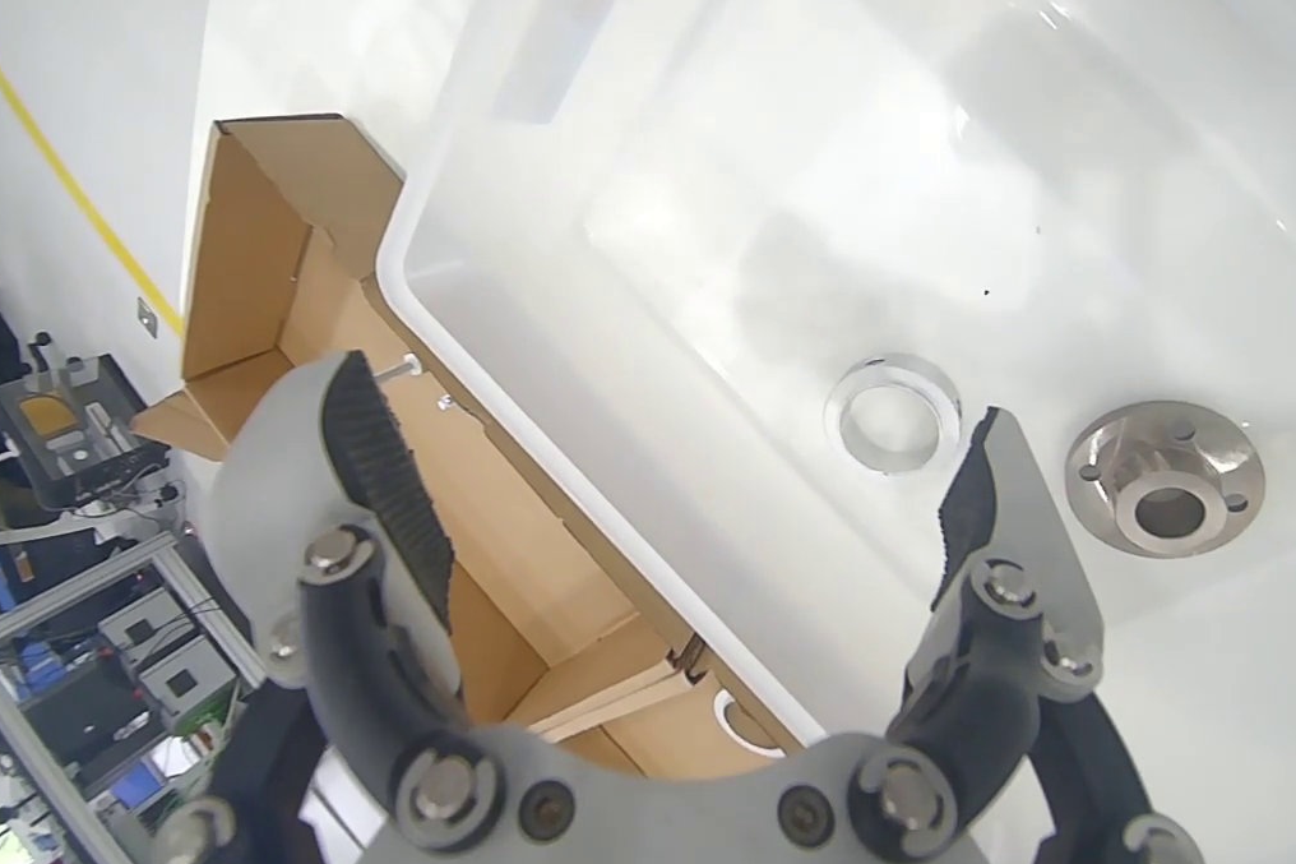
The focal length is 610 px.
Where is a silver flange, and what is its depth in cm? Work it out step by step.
Location: (1162, 477)
Opposite edges: (1165, 401), (1165, 557)
Span in pixels = 557 - 401 = 156 px
Real span ≈ 4.9 cm
Depth = focal length * real span / span in pixels = 610 * 4.9 / 156 = 19.2 cm
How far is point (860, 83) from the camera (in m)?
0.20
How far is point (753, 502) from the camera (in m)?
0.28
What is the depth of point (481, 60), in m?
0.16
